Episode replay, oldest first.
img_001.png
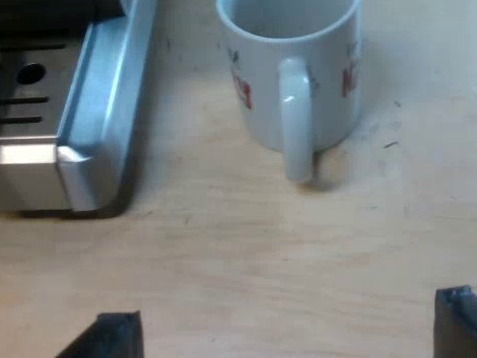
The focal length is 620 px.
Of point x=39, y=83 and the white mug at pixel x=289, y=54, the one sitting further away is point x=39, y=83.
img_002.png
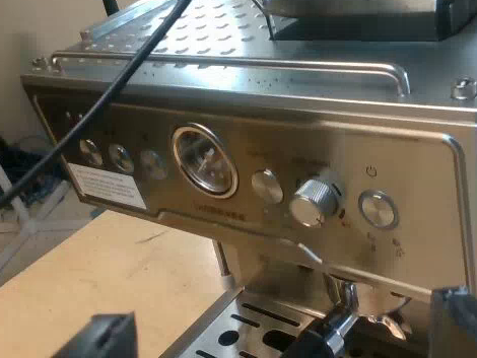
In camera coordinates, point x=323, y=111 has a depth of 25.3 centimeters.
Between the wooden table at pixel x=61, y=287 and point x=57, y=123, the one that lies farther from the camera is the wooden table at pixel x=61, y=287.
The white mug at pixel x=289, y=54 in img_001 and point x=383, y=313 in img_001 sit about 15.1 centimeters from each other.
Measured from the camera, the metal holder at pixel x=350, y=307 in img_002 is 38.3 centimeters away.
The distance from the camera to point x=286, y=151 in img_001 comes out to 35.2 centimeters.
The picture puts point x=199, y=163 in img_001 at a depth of 41.9 centimeters.
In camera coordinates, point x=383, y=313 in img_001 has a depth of 33.4 centimeters.
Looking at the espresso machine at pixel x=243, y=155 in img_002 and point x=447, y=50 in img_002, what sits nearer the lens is point x=447, y=50 in img_002.
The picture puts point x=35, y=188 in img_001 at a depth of 37.6 centimeters.
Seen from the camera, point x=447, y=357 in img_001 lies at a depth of 10.7 centimeters.
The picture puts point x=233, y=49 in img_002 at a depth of 33.3 centimeters.
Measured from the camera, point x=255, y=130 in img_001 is 41.2 centimeters away.
